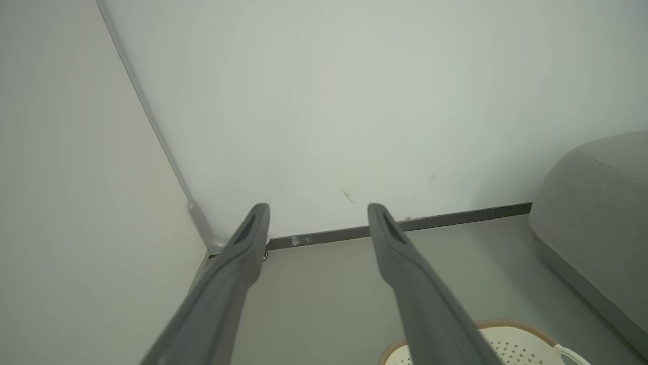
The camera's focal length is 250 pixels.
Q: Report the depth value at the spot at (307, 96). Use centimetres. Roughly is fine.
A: 68 centimetres
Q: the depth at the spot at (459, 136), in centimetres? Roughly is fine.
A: 74 centimetres
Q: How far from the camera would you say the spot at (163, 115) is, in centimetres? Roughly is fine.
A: 70 centimetres
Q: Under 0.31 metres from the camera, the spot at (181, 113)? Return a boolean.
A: false
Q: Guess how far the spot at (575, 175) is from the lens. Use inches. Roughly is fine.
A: 21 inches
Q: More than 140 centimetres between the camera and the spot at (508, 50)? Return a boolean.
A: false
